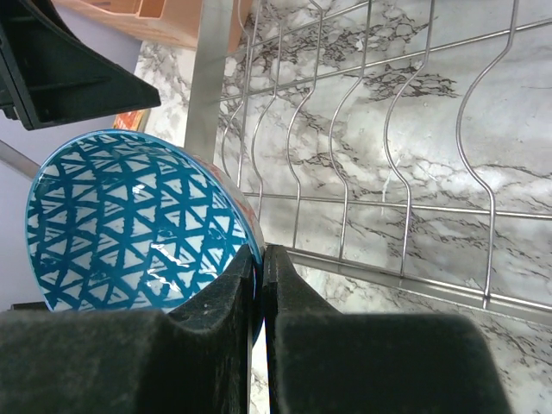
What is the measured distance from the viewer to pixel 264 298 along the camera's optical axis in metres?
0.092

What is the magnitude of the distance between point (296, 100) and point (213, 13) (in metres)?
0.102

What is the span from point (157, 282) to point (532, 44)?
24.0 centimetres

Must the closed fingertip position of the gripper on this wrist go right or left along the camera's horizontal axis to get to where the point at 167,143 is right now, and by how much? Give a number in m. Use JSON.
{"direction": "left", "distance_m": 0.034}

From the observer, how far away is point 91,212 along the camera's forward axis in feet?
0.554

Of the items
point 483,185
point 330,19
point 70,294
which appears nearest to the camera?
point 70,294

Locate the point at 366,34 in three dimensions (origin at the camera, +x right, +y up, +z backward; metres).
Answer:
(0.067, 0.131, -0.252)

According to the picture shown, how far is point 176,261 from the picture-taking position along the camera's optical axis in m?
0.183

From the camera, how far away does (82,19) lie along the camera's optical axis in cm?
54.0

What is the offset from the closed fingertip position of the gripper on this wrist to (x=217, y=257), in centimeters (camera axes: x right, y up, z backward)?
(-2.5, -0.7, -3.0)

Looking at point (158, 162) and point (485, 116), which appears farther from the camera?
point (485, 116)

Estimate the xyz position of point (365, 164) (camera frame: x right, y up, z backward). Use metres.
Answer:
(0.064, 0.032, -0.249)

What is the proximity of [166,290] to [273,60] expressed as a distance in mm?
247

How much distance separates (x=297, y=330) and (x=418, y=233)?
20.3 cm

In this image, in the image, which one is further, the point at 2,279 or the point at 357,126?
the point at 2,279

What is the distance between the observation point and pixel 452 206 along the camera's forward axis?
20.4cm

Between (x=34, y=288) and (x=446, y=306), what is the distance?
772mm

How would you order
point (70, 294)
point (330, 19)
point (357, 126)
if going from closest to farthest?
1. point (70, 294)
2. point (357, 126)
3. point (330, 19)

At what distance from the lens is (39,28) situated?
20.5cm

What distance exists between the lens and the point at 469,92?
0.199 metres

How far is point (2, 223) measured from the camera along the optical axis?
1.973ft

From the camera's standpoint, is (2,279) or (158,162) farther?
(2,279)

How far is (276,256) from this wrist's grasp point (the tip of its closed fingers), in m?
0.025

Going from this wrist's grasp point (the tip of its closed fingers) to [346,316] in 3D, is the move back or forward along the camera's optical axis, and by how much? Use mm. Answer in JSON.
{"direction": "back", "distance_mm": 114}

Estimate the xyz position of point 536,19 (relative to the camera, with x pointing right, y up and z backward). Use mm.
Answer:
(140, 102, -182)

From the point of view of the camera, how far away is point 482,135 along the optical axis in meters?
0.196

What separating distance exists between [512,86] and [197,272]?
0.201 meters
